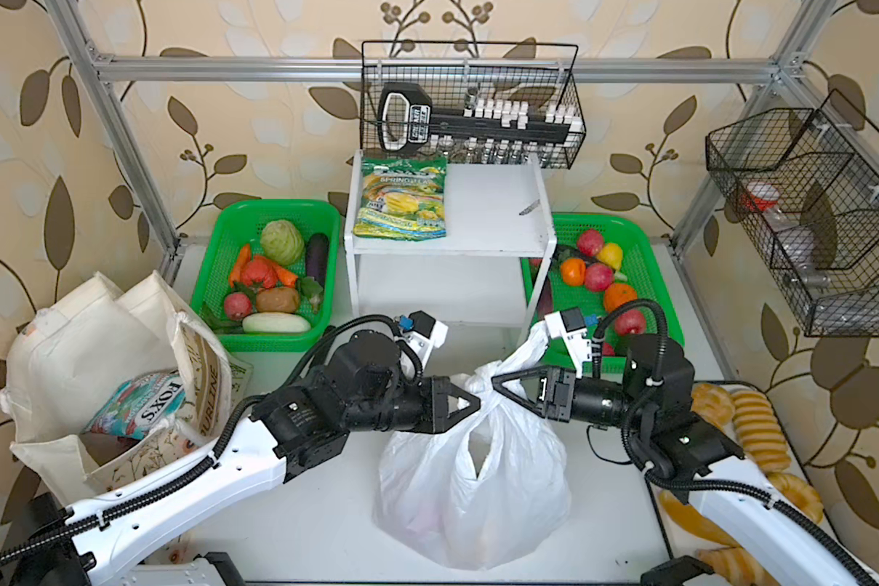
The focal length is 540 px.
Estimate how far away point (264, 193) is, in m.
1.140
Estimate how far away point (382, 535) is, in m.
0.817
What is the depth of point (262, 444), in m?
0.517
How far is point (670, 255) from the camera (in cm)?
121.5
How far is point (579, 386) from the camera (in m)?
0.658
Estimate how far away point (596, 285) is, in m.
1.092
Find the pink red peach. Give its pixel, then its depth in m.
(599, 277), 1.088 m
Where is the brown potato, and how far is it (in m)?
(270, 299), 1.045 m
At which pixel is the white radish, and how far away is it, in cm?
(258, 323), 103.4 cm
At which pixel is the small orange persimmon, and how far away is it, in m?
(573, 270), 1.104 m
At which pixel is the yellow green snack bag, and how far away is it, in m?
(402, 199), 0.784 m
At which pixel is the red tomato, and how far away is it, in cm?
(259, 270), 108.5 cm
